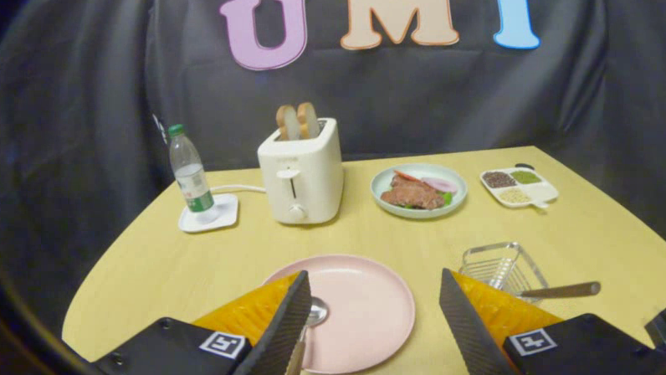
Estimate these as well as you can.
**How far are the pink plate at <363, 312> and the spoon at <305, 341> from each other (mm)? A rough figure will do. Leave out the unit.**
86

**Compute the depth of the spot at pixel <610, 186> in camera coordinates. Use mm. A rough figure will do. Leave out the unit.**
615

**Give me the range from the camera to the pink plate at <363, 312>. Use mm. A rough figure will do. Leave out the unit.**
314

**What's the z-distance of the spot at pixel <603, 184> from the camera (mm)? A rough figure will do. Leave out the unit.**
648

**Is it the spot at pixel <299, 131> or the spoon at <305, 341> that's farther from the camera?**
spot at pixel <299, 131>

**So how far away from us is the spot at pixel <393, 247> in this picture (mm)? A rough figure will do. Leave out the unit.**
432

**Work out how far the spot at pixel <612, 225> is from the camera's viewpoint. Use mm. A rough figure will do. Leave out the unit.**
317

